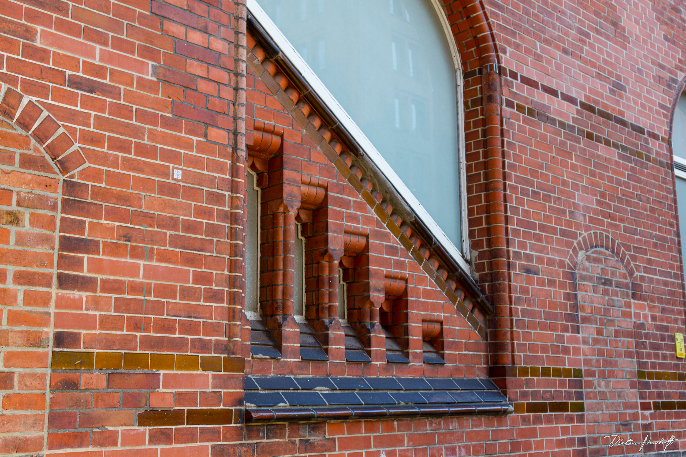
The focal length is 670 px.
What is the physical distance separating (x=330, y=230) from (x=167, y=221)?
132 centimetres

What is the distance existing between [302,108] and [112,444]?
244 cm

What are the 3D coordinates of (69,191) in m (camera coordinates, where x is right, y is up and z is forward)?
(-1.32, 0.18, 3.22)

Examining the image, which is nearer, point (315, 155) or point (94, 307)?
point (94, 307)

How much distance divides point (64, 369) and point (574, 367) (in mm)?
4392

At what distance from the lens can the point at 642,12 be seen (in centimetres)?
761

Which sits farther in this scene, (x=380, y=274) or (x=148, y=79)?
(x=380, y=274)

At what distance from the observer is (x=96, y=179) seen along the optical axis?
10.9 ft

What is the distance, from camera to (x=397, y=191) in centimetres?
510

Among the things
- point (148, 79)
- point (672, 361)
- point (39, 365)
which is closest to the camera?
point (39, 365)

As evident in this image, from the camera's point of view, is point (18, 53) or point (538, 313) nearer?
point (18, 53)

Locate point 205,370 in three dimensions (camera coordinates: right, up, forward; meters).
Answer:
(-0.73, -0.75, 3.55)

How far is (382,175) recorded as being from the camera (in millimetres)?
4984

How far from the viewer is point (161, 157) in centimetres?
356

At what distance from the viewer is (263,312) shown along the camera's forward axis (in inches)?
170

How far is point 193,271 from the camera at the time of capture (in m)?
3.60

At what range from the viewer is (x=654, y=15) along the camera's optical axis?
778 cm

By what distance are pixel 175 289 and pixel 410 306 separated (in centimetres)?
206

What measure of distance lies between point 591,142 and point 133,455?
5225 mm

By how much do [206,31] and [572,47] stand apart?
413 centimetres

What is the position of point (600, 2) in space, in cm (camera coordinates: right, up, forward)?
(272, 238, 707)

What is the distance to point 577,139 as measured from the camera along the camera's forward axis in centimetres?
646

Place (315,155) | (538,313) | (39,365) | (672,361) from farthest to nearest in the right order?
(672,361), (538,313), (315,155), (39,365)
